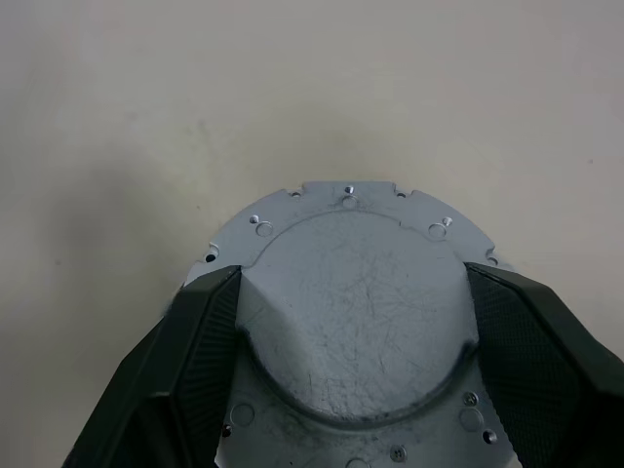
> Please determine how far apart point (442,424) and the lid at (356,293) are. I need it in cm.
3 centimeters
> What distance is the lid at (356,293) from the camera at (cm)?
9 centimeters
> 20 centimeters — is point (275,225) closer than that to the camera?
yes
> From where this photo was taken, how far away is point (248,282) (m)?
0.10 meters
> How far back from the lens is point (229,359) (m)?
0.08 meters
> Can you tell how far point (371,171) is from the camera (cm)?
16 centimeters
